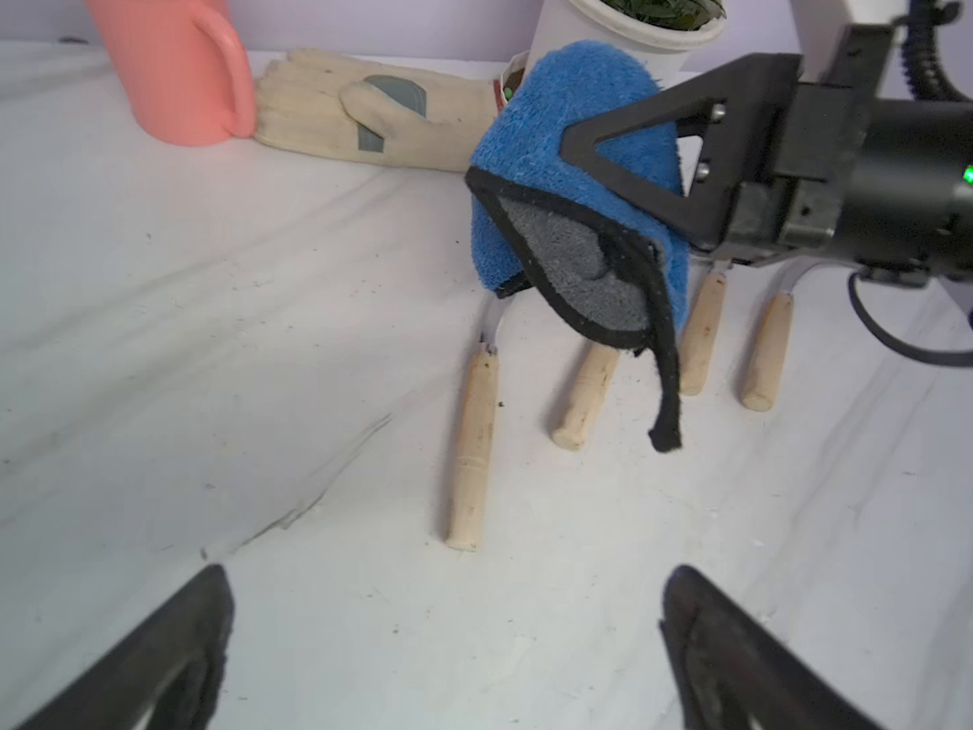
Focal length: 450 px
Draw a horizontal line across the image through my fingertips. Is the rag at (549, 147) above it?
Yes.
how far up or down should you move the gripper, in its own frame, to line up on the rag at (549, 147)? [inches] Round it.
3 in up.
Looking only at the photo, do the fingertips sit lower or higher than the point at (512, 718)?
Higher.
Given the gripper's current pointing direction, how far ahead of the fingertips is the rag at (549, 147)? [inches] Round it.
6 in.
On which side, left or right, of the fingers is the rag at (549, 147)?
Right.
